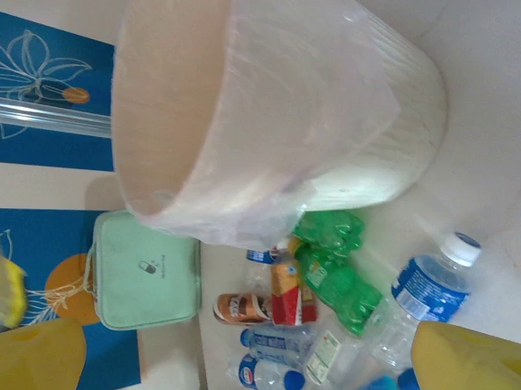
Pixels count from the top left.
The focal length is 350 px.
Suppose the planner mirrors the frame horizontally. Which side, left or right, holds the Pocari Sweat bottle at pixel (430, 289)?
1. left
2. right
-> 1
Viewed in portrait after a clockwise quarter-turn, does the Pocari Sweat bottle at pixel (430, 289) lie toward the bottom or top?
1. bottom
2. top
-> 1
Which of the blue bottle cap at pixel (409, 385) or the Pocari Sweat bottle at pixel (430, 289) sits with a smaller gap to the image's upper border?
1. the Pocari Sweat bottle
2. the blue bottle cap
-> 1
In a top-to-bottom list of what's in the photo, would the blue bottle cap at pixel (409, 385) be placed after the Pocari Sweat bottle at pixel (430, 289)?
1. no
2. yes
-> 2
